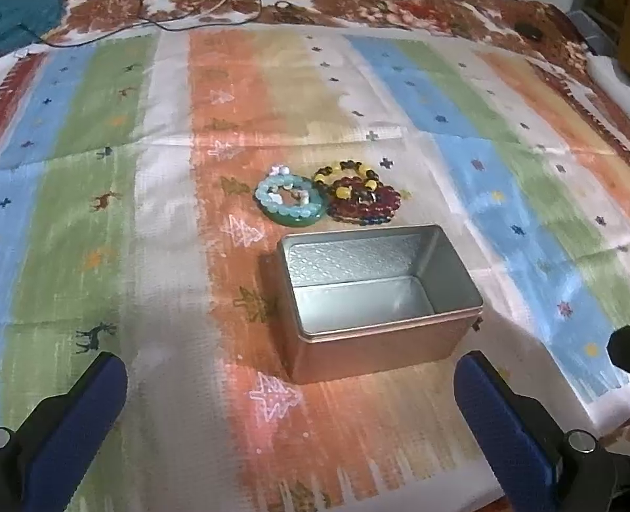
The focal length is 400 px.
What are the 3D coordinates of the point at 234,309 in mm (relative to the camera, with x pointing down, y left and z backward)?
(43, 65, -320)

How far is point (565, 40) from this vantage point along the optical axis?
0.953 metres

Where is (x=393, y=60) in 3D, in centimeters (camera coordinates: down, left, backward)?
(-37.5, -15.5, -70.3)

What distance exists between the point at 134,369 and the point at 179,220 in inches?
6.22

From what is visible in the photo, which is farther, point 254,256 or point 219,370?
point 254,256

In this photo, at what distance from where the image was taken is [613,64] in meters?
0.866

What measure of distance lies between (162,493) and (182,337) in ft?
0.398

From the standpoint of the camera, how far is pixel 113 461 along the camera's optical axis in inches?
8.74

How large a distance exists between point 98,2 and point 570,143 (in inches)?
42.15

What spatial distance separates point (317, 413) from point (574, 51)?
128.7 cm

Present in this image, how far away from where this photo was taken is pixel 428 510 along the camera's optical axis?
8.83 inches

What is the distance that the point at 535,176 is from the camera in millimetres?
529

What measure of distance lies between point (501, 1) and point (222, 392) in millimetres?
1355

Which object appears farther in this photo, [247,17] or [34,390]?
[247,17]

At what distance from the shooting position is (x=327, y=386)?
294 millimetres

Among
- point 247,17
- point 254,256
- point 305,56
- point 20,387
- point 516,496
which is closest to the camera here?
point 516,496

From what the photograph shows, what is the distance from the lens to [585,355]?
0.336 m

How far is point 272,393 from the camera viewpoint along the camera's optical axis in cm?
28.0

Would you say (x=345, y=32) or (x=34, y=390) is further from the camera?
(x=345, y=32)

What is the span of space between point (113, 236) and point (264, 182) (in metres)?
0.164

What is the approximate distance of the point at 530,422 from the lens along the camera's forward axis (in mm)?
76

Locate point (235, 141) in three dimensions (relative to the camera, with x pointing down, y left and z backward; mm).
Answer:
(-139, 96, -470)

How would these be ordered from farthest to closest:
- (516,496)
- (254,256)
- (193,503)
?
(254,256), (193,503), (516,496)
